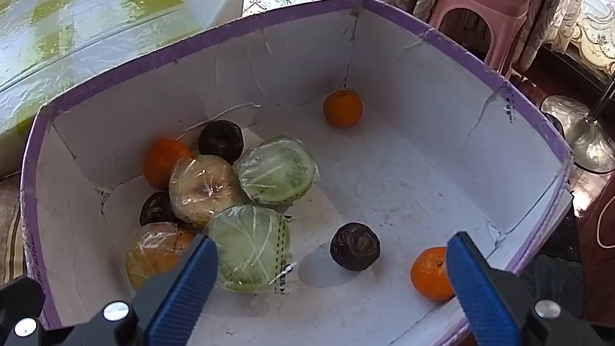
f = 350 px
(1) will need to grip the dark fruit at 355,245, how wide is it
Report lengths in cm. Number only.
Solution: 3.6
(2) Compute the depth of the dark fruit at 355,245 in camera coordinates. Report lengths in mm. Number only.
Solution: 251
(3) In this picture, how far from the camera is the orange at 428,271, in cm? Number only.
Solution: 23.6
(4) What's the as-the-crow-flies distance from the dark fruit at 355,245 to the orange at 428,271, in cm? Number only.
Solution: 5.7
